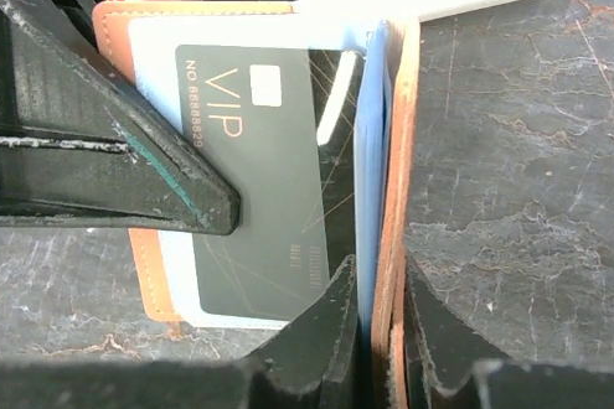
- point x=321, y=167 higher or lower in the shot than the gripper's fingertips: Higher
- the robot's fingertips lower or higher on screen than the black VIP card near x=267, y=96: Lower
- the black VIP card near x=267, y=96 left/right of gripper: Left
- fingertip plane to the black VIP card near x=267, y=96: 3.6 centimeters
